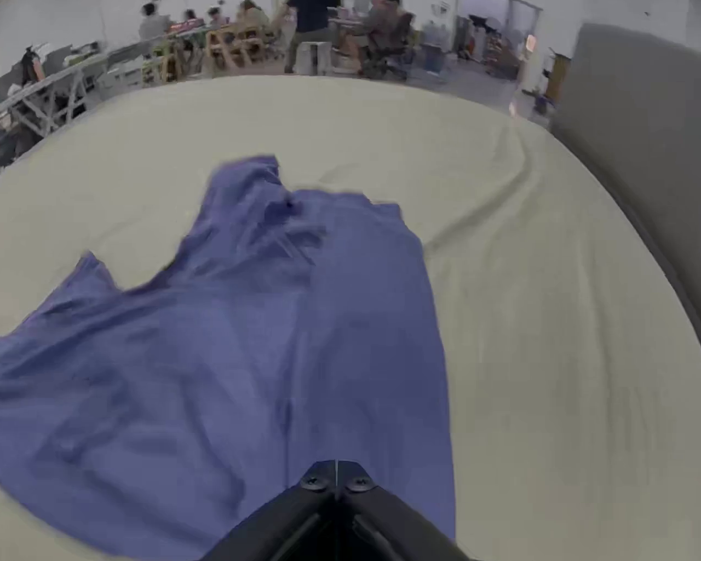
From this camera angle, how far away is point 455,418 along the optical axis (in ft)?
0.722

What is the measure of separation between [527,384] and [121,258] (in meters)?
0.459

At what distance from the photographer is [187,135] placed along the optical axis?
58.0cm

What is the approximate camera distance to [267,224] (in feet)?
1.098

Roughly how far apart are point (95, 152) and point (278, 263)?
69.4 cm

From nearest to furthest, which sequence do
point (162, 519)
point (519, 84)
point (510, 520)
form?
1. point (162, 519)
2. point (510, 520)
3. point (519, 84)

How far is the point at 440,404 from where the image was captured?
224 mm

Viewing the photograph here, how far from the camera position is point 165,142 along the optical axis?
0.559 meters

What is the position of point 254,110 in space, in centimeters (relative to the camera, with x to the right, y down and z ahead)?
(-23.0, -43.2, 69.1)

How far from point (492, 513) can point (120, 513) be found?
271 mm

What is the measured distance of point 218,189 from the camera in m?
0.373

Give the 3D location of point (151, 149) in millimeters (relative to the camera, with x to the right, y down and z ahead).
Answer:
(-404, -289, 534)

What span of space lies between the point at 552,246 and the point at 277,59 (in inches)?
221.34

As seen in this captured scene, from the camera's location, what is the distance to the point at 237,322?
25.2 centimetres

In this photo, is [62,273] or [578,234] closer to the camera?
[62,273]

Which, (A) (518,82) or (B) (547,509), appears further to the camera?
(A) (518,82)

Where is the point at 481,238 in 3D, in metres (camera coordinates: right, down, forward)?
(0.170, -0.058, 0.387)

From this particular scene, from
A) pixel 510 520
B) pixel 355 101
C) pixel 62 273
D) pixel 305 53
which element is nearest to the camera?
pixel 510 520

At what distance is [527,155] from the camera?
2.215 ft

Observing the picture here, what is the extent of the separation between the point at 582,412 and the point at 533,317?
0.376ft

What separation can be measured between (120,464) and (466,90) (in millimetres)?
5322

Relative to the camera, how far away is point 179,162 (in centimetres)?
48.3

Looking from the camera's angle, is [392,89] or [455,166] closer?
[455,166]
